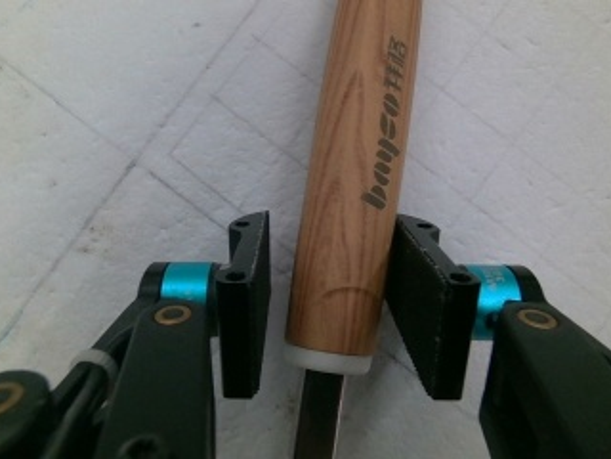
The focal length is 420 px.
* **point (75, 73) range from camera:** 4.3in.
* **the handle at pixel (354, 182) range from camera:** 3.5in.
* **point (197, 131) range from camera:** 4.3in.
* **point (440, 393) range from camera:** 2.9in.
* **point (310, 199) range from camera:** 3.6in.
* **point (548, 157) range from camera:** 4.4in.
